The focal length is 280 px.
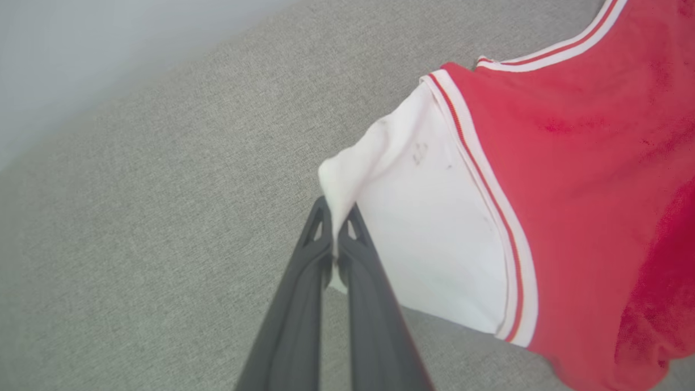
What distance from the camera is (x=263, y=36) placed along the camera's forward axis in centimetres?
25.8

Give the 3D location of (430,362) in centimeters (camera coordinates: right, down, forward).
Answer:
(5.0, 10.0, 16.8)

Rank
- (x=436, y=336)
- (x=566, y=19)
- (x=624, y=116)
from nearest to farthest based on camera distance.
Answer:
(x=436, y=336) < (x=624, y=116) < (x=566, y=19)

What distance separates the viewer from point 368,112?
0.215 metres

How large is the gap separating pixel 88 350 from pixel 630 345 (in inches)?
13.54

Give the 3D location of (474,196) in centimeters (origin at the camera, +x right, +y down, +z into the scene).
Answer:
(8.1, 0.0, 17.9)

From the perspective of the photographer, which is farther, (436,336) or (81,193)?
(81,193)

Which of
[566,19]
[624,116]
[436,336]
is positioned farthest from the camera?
[566,19]

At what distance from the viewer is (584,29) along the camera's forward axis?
0.733 ft

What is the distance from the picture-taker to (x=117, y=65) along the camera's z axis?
35.0 cm

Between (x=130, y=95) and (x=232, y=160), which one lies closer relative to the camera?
(x=232, y=160)

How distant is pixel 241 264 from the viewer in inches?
7.44

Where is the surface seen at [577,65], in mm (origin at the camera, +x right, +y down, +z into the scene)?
(184, -104, 211)

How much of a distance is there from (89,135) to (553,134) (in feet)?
1.268

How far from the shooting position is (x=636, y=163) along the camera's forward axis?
7.24 inches

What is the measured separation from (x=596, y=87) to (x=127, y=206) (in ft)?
1.235

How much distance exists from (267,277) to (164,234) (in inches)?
3.37

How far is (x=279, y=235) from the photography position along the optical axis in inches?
7.57

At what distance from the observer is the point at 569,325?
16.2cm

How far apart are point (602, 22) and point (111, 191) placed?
43.9cm

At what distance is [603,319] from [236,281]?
0.746 ft

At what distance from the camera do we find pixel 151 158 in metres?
0.222
